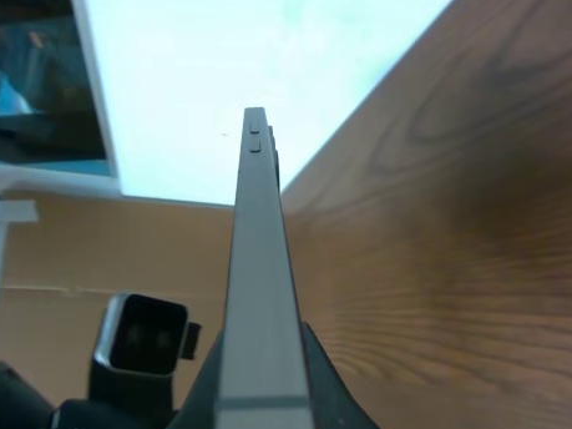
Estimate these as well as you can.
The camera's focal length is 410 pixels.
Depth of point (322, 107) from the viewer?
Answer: 565 millimetres
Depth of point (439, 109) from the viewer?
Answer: 399 millimetres
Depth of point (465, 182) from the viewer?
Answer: 358 millimetres
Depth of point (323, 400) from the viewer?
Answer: 66 millimetres
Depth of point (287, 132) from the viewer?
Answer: 634 millimetres
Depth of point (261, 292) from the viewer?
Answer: 79 millimetres
